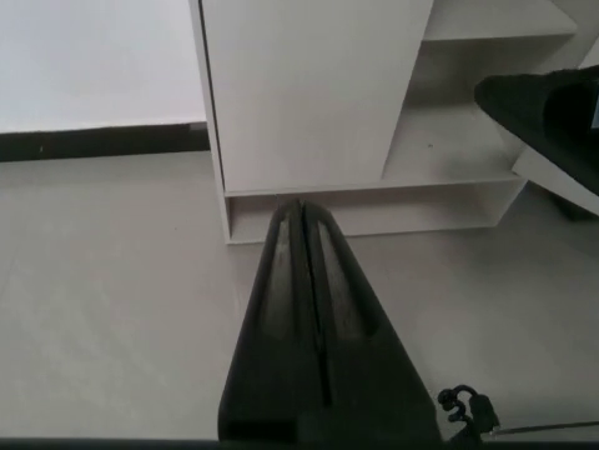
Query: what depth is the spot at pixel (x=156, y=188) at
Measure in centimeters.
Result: Its depth is about 66.3 cm.
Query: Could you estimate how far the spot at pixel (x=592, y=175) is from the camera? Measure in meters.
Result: 0.278 m, roughly.
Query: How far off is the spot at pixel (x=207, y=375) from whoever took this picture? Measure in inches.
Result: Roughly 19.4 in.
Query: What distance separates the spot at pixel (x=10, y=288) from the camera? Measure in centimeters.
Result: 53.9 cm from the camera.
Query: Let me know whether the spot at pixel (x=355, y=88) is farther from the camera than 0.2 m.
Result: Yes.
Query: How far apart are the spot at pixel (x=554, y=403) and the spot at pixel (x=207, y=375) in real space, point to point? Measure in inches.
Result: roughly 16.7 in
